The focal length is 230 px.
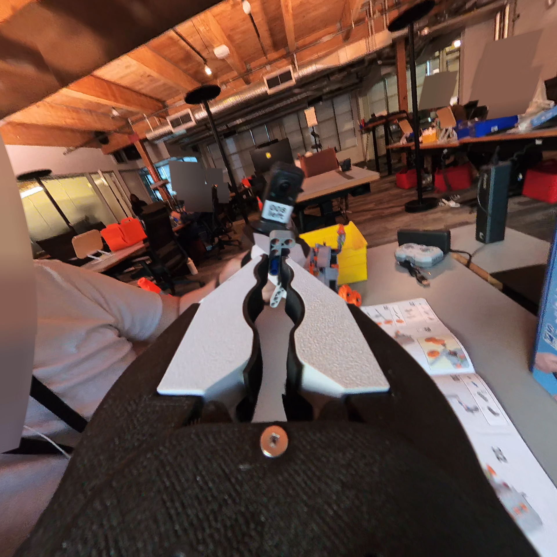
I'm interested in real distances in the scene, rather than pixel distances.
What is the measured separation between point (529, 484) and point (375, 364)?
0.971 feet

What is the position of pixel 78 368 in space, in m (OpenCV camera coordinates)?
(-0.270, 0.122, 0.315)

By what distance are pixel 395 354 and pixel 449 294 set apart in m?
0.500

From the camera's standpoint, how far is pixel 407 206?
3053 millimetres

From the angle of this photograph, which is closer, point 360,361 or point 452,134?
point 360,361

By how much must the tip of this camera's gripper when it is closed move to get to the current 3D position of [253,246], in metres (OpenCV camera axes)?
(-0.026, -0.023, 0.110)

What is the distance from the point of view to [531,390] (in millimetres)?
280

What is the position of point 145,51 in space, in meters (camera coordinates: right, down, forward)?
(-2.284, -3.904, 4.013)

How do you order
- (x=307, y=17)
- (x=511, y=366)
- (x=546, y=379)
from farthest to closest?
(x=307, y=17)
(x=511, y=366)
(x=546, y=379)

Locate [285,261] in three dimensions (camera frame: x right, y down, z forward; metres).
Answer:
(0.004, -0.009, 0.126)

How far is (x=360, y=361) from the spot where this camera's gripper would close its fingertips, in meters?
0.094

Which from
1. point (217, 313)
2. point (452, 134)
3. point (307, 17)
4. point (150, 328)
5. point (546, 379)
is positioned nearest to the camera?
point (217, 313)

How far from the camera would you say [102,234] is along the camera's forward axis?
2.868 metres

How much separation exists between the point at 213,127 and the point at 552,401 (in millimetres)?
3001

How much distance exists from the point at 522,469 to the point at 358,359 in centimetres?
30.3

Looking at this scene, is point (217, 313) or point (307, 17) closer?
point (217, 313)

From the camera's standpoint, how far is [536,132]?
158.5 centimetres

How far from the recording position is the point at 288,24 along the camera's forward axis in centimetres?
412.9

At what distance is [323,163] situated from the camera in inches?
107.57

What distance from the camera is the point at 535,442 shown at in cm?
23.9

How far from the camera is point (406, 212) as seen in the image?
3.087 metres

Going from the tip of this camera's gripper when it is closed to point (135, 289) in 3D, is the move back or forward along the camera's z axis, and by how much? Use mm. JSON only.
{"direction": "forward", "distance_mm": 295}

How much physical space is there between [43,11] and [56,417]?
3813mm

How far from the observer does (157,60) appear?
4.301m

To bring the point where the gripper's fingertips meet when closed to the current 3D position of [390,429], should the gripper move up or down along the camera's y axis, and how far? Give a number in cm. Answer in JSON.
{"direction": "down", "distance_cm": 4.9}

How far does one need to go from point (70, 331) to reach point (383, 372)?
0.408 meters

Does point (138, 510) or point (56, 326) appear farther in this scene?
point (56, 326)
